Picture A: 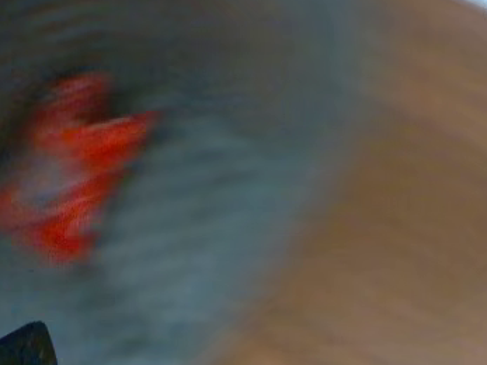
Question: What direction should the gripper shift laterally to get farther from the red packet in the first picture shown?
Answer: right

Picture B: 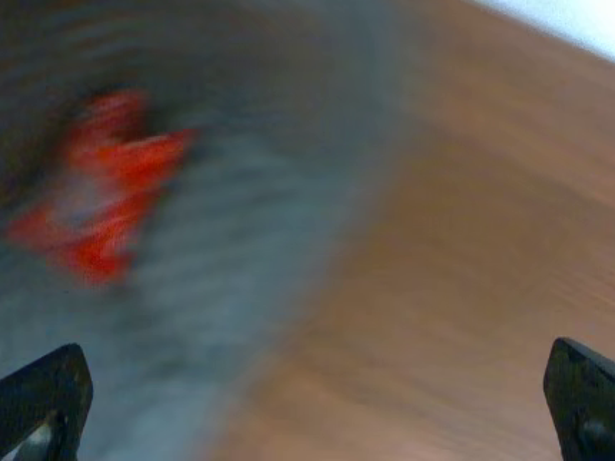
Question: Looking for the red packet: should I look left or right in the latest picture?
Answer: left

